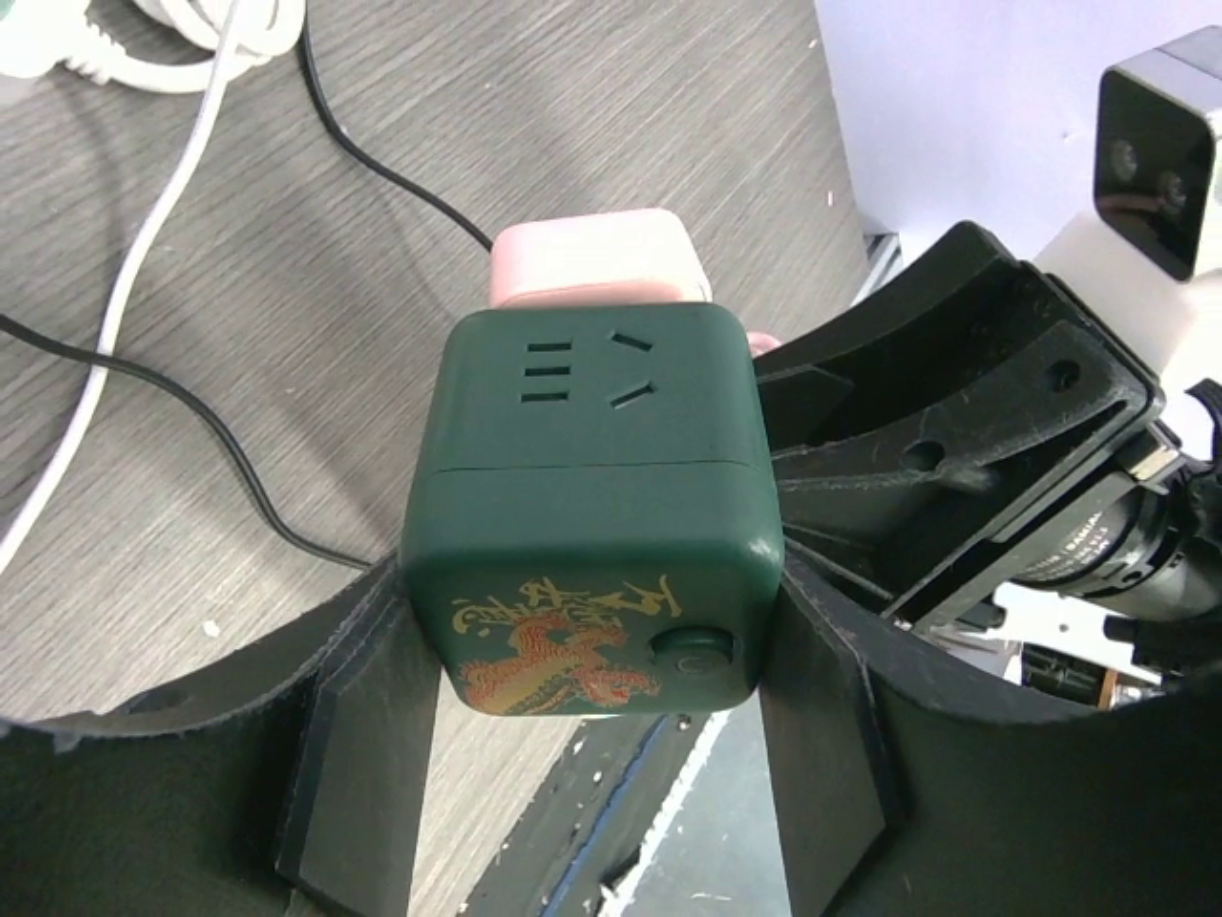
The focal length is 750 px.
what is distance of the dark green cube adapter to the camera
In cm, please. -> 10.1 centimetres.
Ignore everything else; how wide is the dark green cube adapter? In cm, please. -> 5.3 centimetres.
